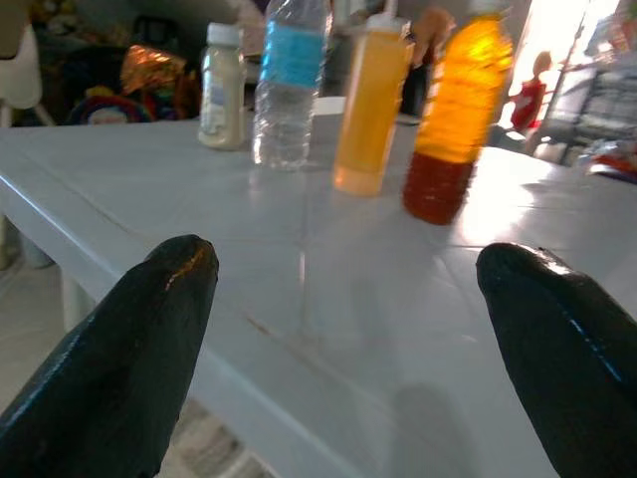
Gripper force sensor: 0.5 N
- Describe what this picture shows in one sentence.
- Two dark gripper fingers reach toward a white table where several bottles stand in a row, with a cluttered, blurry room behind them.
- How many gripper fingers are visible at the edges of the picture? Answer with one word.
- Two
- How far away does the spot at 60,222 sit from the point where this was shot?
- 26.7 cm
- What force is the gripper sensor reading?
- The gripper force sensor reads 0.5 N.
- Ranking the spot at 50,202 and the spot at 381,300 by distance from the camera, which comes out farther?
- The spot at 50,202
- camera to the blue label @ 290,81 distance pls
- 39.8 cm
